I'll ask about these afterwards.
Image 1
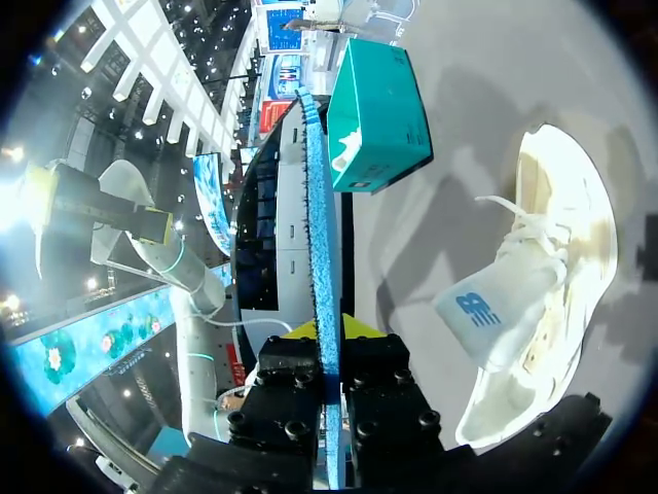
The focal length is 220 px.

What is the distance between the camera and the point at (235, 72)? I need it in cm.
Somewhere near 589 centimeters.
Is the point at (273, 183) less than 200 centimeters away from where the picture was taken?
No.
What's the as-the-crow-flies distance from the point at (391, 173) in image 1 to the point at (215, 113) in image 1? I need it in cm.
Around 825 centimeters, point to point.
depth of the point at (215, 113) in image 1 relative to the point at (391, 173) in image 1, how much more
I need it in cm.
That's about 557 centimeters.
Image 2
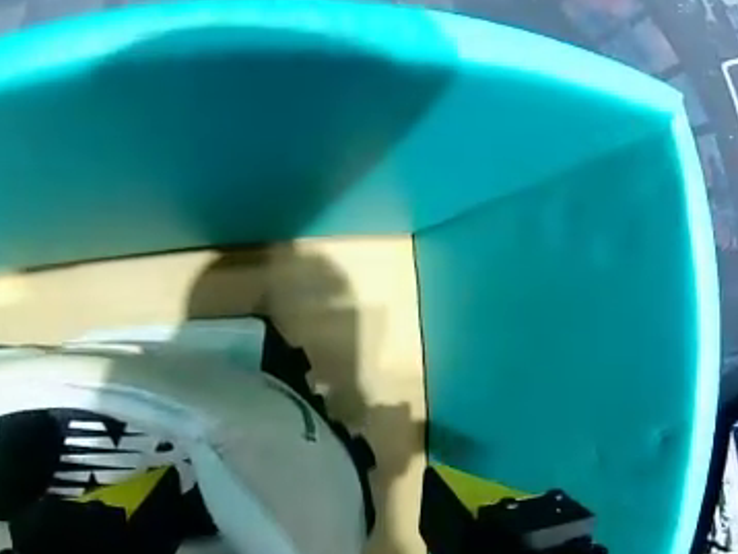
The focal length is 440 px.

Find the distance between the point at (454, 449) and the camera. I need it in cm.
About 17 centimeters from the camera.
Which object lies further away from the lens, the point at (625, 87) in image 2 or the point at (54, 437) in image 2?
the point at (54, 437) in image 2
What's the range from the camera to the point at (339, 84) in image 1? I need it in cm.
Somewhere near 52 centimeters.
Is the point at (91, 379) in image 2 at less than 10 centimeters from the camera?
Yes.
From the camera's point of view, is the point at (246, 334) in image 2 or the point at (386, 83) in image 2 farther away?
The farther one is the point at (246, 334) in image 2.
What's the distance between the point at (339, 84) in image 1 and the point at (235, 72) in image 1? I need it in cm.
Just about 872 centimeters.
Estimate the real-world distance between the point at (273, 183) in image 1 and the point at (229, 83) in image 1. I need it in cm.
665 centimeters
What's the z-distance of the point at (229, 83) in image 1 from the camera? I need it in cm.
The camera is 587 centimeters from the point at (229, 83) in image 1.
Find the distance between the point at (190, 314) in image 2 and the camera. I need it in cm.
I'd say 16 centimeters.
